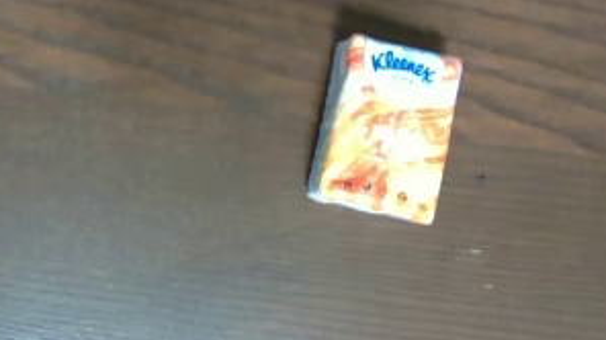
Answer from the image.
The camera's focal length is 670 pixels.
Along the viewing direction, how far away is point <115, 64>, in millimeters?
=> About 297mm.
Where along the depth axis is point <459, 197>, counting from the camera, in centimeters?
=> About 33.6cm.
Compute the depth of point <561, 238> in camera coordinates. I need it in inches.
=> About 13.7in.
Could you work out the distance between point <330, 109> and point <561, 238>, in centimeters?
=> About 13.5cm.
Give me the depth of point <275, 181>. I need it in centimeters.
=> About 31.4cm.
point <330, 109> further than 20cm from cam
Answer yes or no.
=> Yes.
